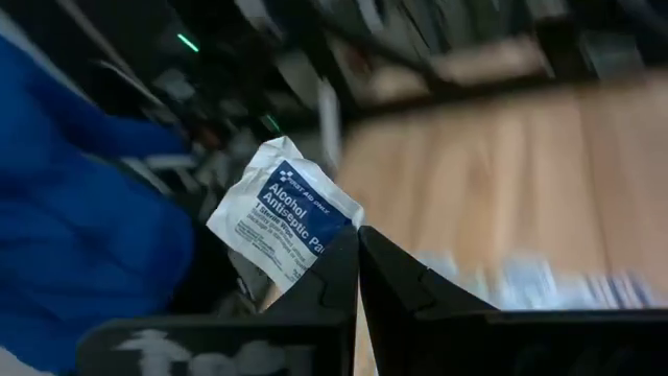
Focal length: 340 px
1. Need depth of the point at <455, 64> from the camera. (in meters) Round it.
It's roughly 0.69 m from the lens.
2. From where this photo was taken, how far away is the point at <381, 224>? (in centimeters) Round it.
Looks like 49 cm.
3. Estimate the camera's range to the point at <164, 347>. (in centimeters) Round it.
Roughly 4 cm from the viewpoint.
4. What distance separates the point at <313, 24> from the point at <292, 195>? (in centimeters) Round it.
Approximately 61 cm.
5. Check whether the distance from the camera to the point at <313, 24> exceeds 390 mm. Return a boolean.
true
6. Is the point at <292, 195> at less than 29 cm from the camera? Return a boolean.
true
